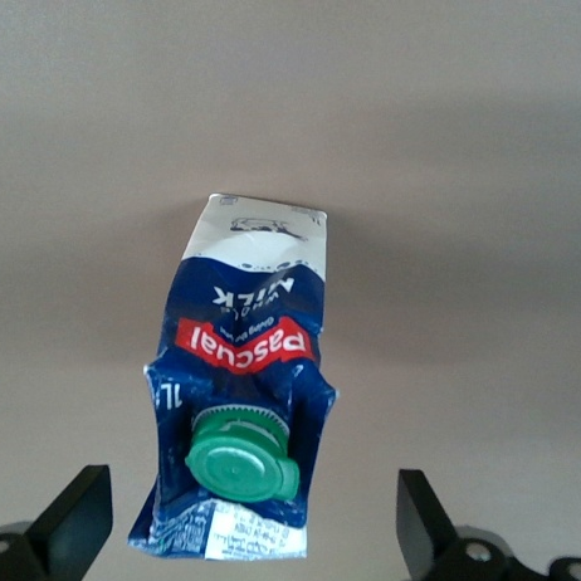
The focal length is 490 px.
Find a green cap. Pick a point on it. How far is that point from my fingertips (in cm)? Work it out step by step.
Where the fingertips would meet: at (259, 480), depth ~ 16.4 cm
Green cap: at (239, 459), depth ~ 14.3 cm
Forward = object depth - fingertip depth = 14.3 - 16.4 = -2.1 cm
Right of the fingertips ~ -0.4 cm
Down from the fingertips ~ -1.4 cm
Distance = sqrt(forward**2 + right**2 + down**2) = sqrt((-2.1)**2 + (-0.4)**2 + (-1.4)**2) = 2.6 cm
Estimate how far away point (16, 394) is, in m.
0.385
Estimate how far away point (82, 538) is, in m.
0.129
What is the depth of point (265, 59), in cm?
26.8
